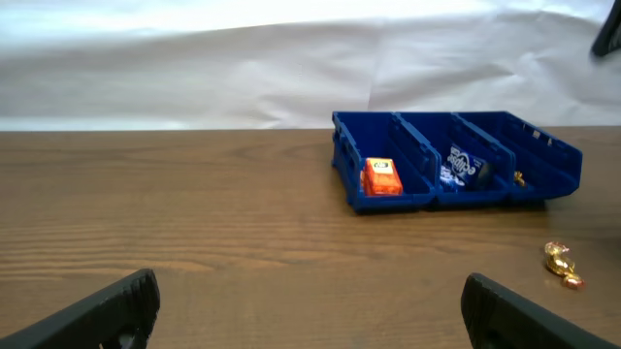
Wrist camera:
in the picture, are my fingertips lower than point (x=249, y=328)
No.
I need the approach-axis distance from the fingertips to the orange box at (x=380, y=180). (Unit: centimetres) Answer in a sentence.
I'd say 28.0 cm.
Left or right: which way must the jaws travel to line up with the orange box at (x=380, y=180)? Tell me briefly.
Right.
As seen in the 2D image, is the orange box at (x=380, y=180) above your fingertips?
Yes.
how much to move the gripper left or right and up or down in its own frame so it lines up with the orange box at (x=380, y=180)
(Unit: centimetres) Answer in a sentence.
Move 7.7 cm to the right and 10.6 cm down.
